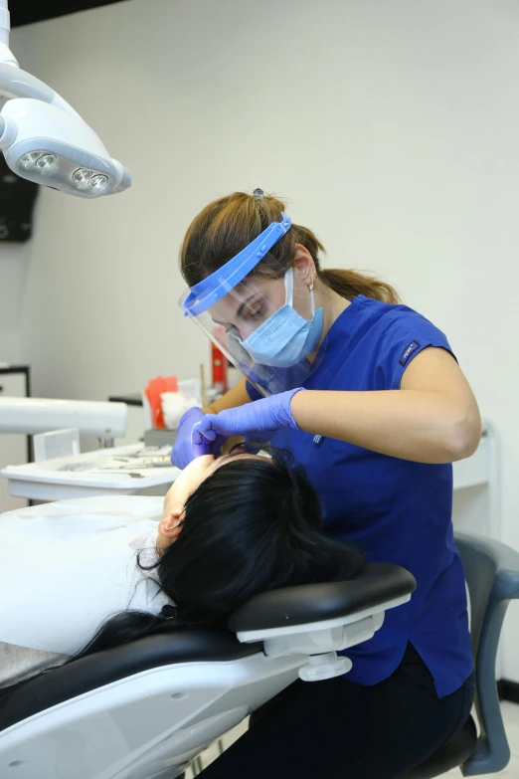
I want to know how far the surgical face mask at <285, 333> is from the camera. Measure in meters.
It's 1.800 meters away.
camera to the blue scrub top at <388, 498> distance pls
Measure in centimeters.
171.4 centimeters or so.
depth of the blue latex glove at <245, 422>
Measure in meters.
Roughly 1.709 meters from the viewpoint.
